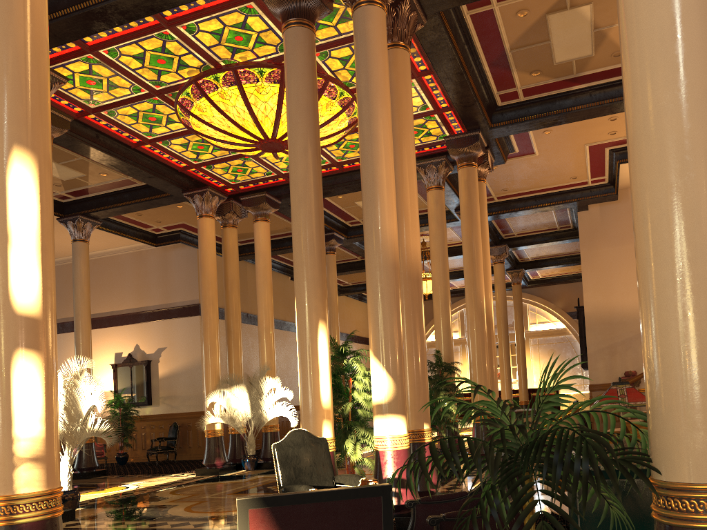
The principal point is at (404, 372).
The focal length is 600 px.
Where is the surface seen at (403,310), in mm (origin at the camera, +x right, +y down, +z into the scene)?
(22, -700, 6804)

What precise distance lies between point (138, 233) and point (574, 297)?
1818 cm

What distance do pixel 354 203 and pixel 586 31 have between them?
7.51 m

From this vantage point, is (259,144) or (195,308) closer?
(259,144)

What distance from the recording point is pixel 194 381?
16.7 m

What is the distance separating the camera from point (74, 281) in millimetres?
13548

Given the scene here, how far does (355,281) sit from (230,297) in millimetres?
11475

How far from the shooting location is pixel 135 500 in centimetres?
920

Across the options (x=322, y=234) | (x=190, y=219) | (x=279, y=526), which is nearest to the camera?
(x=279, y=526)

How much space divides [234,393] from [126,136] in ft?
16.9

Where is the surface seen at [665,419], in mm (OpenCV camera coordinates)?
(905, 164, 2044)

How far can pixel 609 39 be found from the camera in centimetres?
858

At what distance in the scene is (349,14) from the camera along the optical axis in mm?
7608

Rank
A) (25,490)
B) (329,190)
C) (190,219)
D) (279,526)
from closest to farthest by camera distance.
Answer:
(279,526) < (25,490) < (329,190) < (190,219)

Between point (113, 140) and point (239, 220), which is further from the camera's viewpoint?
point (239, 220)

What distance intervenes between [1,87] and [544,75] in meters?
8.29

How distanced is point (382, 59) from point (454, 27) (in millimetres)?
2290

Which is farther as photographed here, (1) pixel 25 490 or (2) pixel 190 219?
(2) pixel 190 219

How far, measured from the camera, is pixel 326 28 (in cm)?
785

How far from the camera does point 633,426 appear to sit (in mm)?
2312

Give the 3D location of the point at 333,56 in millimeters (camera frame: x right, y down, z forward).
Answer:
(-1009, -4464, 8485)

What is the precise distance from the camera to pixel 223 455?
1231 cm

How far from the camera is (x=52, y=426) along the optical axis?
315cm
